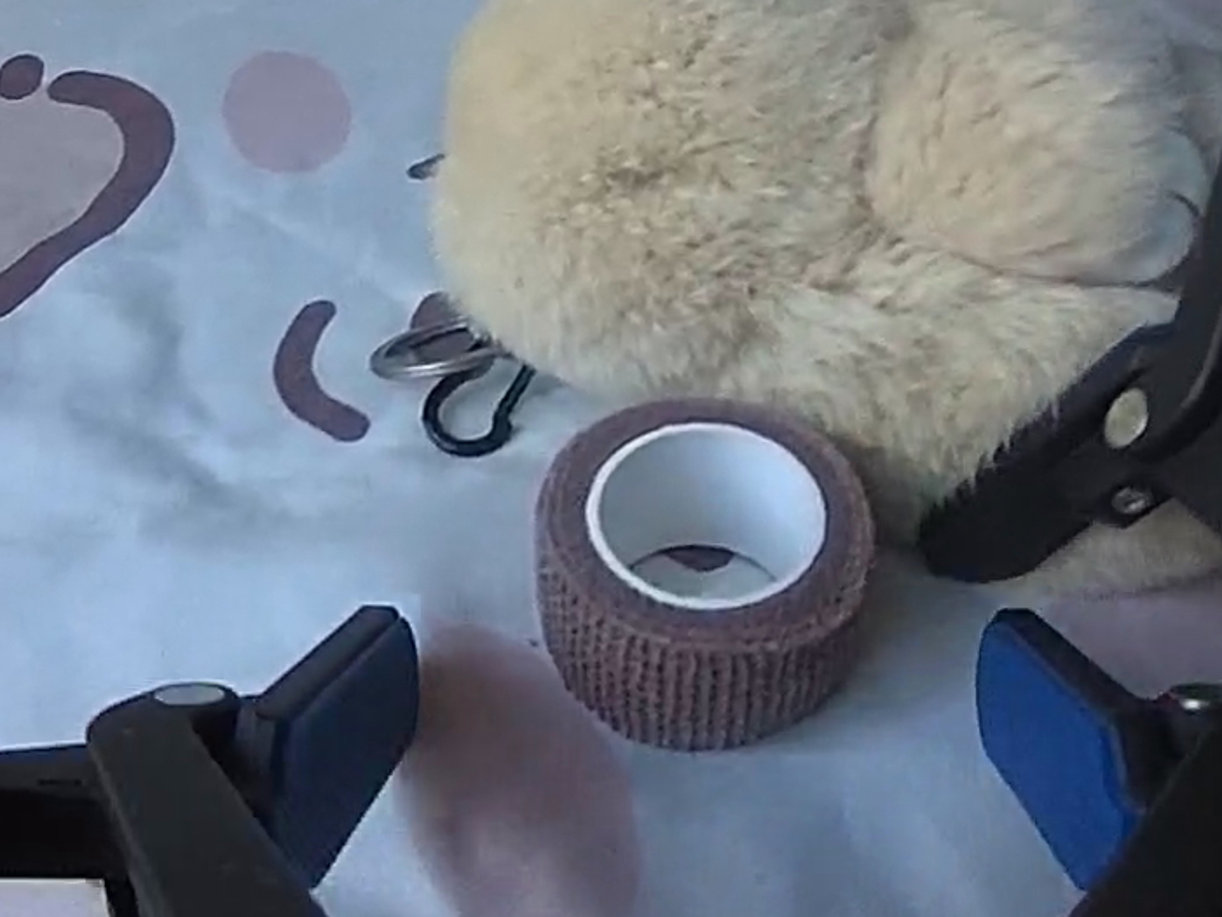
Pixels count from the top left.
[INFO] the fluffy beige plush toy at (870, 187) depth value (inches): 7
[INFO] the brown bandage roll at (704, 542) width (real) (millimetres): 39
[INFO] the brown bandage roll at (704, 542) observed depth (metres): 0.17
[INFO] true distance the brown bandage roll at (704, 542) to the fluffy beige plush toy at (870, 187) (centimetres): 5
